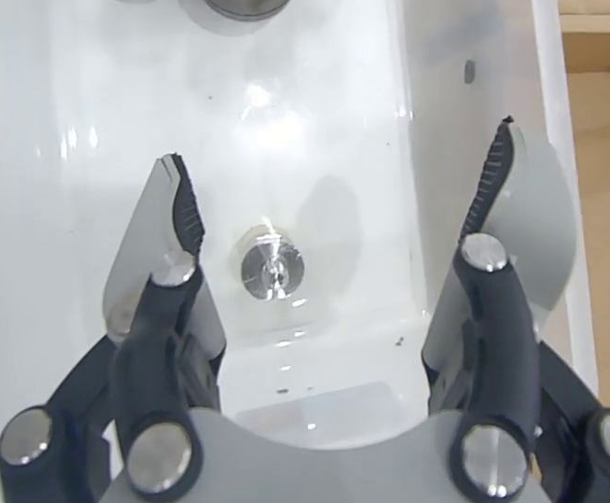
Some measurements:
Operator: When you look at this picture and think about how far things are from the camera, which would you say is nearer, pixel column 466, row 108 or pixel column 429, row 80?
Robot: pixel column 466, row 108
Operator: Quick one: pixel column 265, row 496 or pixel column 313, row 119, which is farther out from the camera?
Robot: pixel column 313, row 119
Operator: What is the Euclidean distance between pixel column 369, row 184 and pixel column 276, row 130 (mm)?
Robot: 56 mm
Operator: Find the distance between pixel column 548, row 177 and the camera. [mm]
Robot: 93 mm
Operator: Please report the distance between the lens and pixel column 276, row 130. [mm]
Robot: 218 mm
